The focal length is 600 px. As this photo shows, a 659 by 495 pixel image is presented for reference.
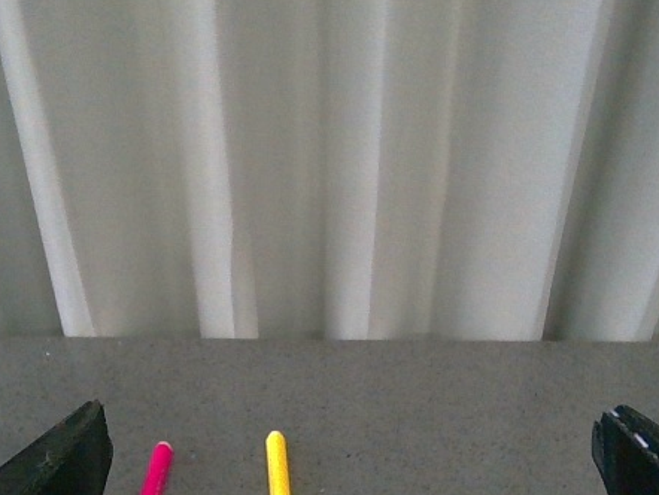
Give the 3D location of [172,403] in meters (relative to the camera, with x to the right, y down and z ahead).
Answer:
(-0.147, 0.146, 0.539)

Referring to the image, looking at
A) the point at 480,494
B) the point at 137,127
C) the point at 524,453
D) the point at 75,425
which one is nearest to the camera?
the point at 75,425

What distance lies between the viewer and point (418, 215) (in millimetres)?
621

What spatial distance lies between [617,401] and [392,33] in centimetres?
39.3

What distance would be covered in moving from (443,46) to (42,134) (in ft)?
1.20

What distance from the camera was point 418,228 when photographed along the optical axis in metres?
0.63

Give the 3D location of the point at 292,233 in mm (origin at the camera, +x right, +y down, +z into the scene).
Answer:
(-40, -14, 635)

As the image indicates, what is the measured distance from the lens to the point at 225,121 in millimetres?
540

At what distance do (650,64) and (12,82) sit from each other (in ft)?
1.82

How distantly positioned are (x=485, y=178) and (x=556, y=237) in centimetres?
9.5

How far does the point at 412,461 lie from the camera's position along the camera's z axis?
1.574 ft

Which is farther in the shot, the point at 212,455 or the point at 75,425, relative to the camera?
the point at 212,455

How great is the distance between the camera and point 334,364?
0.60m

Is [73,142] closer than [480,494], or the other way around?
[480,494]

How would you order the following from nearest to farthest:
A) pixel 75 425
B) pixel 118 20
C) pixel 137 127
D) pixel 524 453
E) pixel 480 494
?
pixel 75 425 → pixel 480 494 → pixel 524 453 → pixel 118 20 → pixel 137 127

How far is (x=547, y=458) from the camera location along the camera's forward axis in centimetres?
48.7

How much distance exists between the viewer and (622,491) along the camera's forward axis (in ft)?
0.30

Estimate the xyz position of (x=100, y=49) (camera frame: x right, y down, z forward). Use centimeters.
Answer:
(-20.4, -17.6, 52.9)

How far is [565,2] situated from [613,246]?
252mm

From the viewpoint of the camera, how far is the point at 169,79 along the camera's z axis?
1.815ft

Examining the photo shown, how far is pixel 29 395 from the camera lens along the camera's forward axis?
0.54 metres

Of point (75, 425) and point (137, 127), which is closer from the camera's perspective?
point (75, 425)

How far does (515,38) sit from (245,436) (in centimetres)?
41.8
